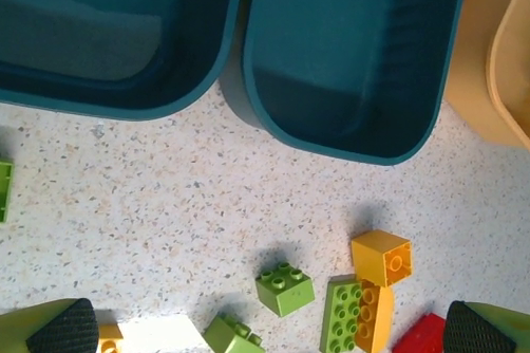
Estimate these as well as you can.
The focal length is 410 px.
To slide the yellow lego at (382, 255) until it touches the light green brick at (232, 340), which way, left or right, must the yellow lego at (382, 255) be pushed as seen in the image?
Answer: left
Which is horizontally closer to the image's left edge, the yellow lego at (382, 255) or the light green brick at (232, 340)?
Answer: the light green brick
